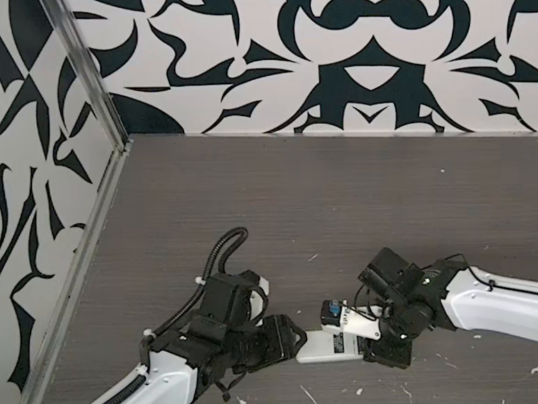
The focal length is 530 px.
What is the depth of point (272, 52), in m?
1.104
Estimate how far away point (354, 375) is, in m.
0.883
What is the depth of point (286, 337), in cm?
78.4
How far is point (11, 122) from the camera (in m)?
0.883
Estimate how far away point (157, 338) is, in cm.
62.9
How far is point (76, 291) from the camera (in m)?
1.036
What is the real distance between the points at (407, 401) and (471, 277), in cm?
33.1
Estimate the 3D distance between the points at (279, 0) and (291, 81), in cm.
19.2
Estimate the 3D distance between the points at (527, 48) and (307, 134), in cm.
52.6
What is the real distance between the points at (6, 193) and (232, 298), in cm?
47.1
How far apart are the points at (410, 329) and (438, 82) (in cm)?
62.0
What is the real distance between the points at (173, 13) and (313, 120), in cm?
38.6
